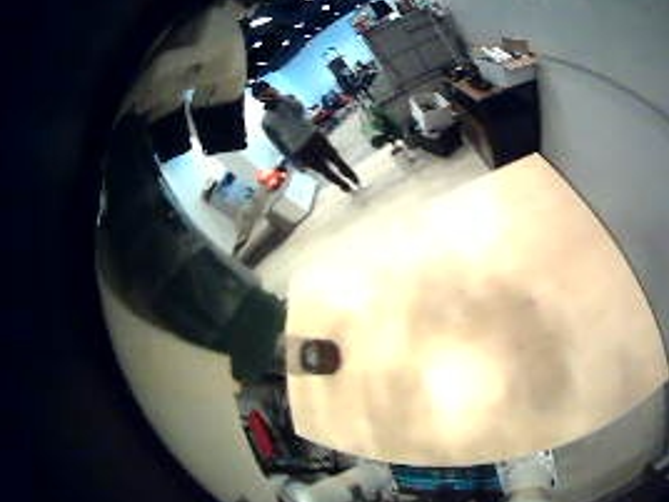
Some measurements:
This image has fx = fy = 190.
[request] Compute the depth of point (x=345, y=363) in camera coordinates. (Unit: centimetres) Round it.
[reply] 58cm
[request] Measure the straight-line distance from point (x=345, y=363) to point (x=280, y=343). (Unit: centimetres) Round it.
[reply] 21cm
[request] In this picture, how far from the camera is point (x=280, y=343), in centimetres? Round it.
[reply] 52cm
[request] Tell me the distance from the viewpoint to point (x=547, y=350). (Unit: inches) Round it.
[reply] 7in
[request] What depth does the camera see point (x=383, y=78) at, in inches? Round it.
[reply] 54in
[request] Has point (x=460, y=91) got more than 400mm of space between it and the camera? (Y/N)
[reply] Y
